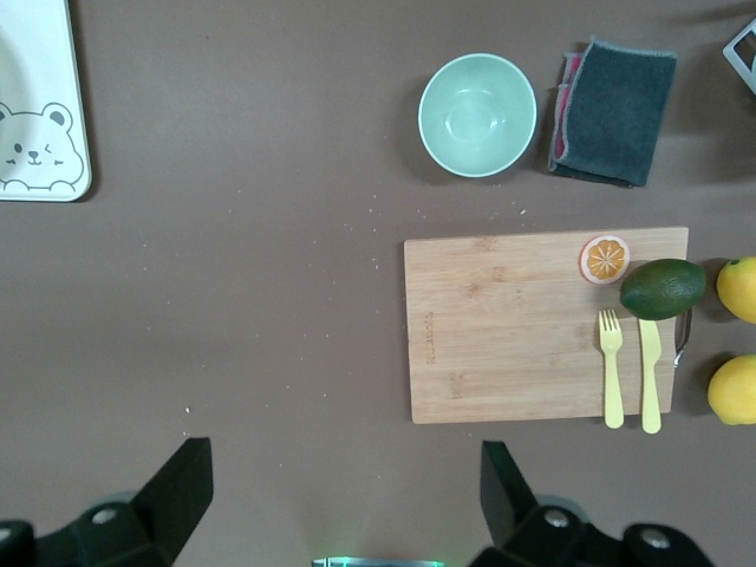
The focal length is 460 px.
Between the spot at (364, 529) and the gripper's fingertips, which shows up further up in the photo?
the gripper's fingertips
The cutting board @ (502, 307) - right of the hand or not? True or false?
true
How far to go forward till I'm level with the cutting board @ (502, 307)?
about 38.5 cm
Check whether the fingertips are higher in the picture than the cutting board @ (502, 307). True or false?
false
